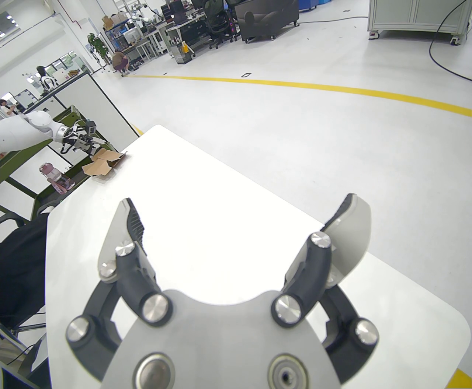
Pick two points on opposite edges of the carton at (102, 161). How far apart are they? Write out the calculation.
Real span ≈ 12.8 cm
Edges: (89, 175), (113, 151)
Apparent span = √((113 − 89)² + (175 − 151)²) = 34 px
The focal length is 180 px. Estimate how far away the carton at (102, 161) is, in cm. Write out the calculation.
Depth = focal length × real span ÷ apparent span = 180 × 12.8 ÷ 34 = 67.8 cm
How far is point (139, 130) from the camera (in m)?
2.243
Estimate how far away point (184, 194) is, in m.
0.467
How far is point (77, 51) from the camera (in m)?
4.032
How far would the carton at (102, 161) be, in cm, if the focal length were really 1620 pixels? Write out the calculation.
Depth = focal length × real span ÷ apparent span = 1620 × 12.8 ÷ 34 = 609.9 cm
